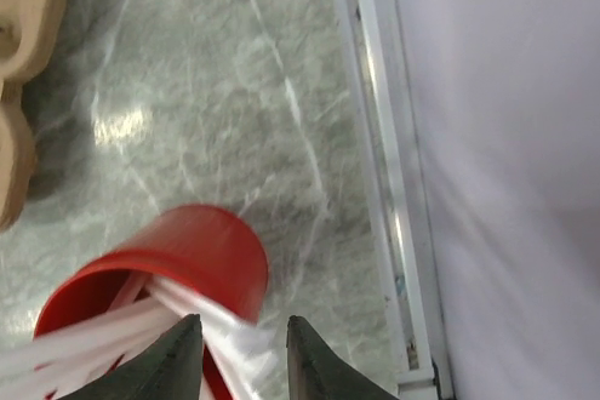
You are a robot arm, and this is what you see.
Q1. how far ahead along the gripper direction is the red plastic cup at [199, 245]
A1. 9.1 cm

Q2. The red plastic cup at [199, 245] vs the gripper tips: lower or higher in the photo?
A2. higher

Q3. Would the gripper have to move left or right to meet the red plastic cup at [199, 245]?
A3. left

